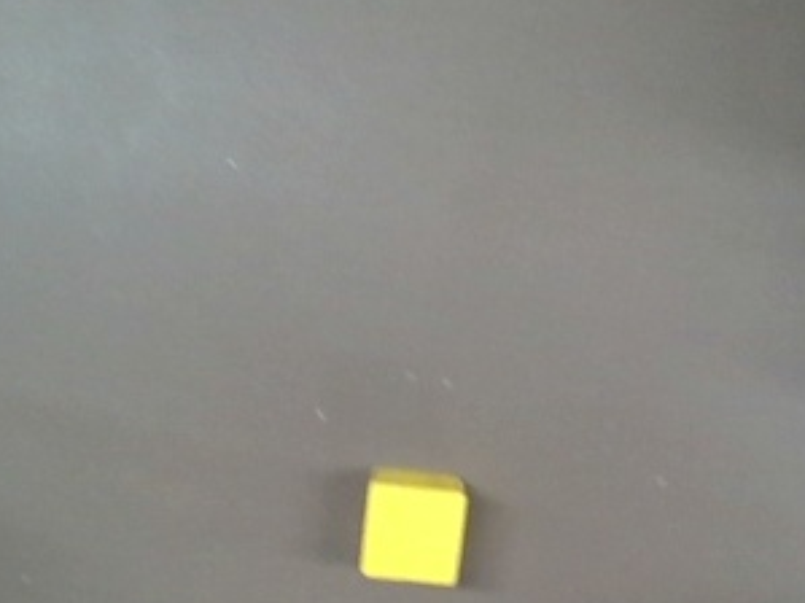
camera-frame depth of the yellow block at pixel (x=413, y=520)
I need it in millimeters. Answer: 537 millimeters
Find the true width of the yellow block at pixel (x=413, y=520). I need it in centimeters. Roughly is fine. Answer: 5 centimeters
